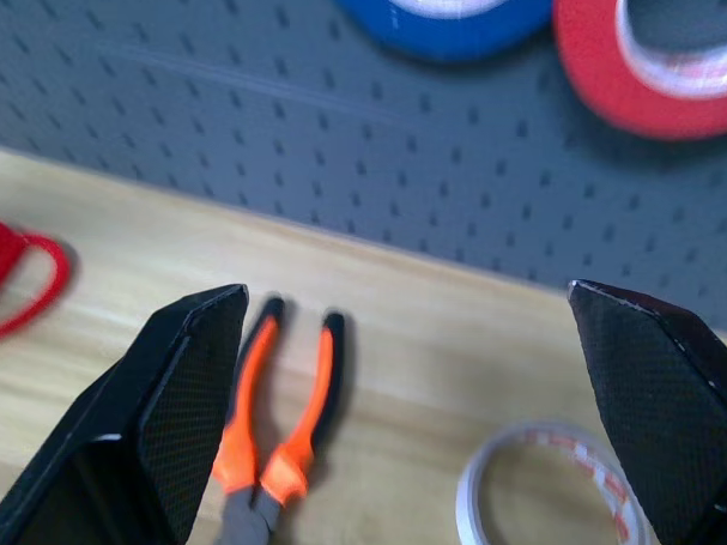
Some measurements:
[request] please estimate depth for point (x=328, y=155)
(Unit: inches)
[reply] Its depth is about 11.2 inches.
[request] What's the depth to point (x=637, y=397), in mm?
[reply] The camera is 78 millimeters from point (x=637, y=397).
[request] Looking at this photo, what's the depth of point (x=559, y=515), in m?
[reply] About 0.241 meters.
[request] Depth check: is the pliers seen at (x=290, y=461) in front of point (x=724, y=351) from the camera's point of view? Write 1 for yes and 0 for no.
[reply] 0
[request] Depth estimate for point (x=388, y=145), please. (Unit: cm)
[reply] 27.0 centimeters, roughly.
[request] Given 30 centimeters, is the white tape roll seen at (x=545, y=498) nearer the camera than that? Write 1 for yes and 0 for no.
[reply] 1
